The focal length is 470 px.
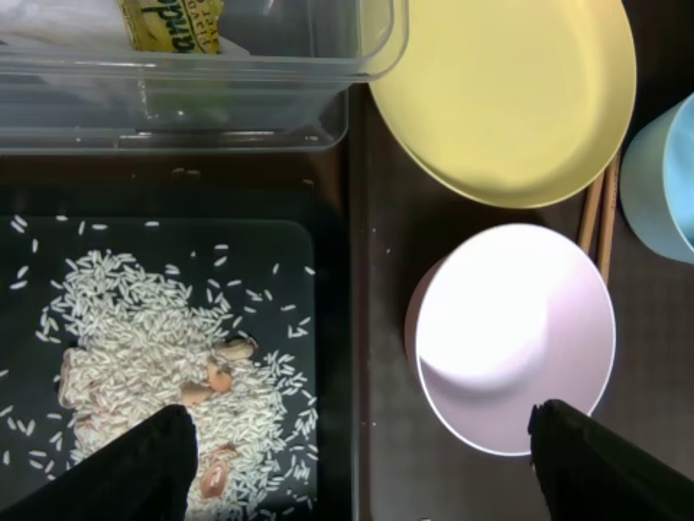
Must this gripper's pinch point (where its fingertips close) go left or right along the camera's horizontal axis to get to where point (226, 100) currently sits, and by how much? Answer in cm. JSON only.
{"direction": "left", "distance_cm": 5.4}

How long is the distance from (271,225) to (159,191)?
5.8 cm

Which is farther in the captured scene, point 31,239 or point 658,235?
point 658,235

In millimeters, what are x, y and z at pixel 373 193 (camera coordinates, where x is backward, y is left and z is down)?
(-268, -15, -38)

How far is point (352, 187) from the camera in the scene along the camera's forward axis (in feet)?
0.86

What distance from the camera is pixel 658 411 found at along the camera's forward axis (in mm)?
317

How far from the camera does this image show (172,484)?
0.283ft

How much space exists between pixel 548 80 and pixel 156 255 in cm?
25.9

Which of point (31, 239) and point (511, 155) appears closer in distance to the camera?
point (31, 239)

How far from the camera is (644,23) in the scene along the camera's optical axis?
320mm

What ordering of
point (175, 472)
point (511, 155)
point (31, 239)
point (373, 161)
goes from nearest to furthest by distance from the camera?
point (175, 472) → point (31, 239) → point (373, 161) → point (511, 155)

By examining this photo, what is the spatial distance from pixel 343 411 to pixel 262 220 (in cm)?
11.1

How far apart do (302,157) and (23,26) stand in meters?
0.14

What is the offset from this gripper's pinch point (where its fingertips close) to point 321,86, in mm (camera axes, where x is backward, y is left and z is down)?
(-79, 11, -98)

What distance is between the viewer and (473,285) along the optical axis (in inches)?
11.00

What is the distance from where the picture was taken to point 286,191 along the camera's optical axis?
253mm

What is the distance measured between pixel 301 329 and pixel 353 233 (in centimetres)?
5.9

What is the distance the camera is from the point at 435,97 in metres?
0.28

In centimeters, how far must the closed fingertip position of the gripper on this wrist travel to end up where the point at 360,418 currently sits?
17.4

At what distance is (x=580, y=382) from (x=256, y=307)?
0.19 meters

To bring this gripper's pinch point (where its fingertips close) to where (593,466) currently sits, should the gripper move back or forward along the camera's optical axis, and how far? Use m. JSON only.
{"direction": "back", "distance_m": 0.023}

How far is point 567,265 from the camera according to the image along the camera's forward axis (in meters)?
0.27

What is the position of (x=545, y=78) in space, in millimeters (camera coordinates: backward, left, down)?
(-297, -128, -117)

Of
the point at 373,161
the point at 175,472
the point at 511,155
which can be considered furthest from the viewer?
the point at 511,155

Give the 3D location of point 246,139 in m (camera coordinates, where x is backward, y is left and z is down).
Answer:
(-0.249, 0.053, -0.064)

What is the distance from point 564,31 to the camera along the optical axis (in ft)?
0.99
